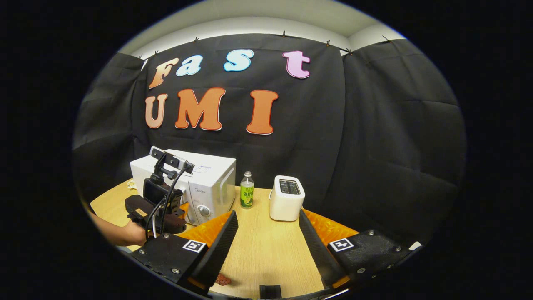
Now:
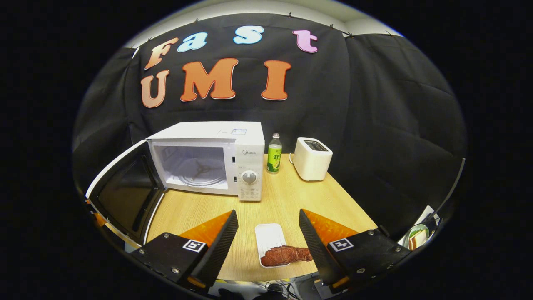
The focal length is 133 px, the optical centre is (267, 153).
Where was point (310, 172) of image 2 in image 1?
[279, 212]
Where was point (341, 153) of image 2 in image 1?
[331, 190]
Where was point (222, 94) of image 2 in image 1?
[210, 125]
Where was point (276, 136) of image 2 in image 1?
[248, 174]
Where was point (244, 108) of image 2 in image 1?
[230, 140]
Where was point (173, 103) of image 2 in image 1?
[169, 128]
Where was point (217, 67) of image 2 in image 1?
[206, 97]
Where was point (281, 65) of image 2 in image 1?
[268, 95]
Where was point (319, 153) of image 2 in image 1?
[288, 195]
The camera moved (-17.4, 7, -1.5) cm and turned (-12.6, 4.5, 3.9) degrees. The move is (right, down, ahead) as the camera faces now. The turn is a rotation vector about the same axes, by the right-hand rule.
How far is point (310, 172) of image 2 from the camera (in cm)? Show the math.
Match in image 1: (279, 212)
Lens distortion: too large to triangulate
Depth ≈ 57.1 cm
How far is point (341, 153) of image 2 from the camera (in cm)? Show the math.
Match in image 1: (331, 190)
Lens distortion: too large to triangulate
Depth ≈ 93.5 cm
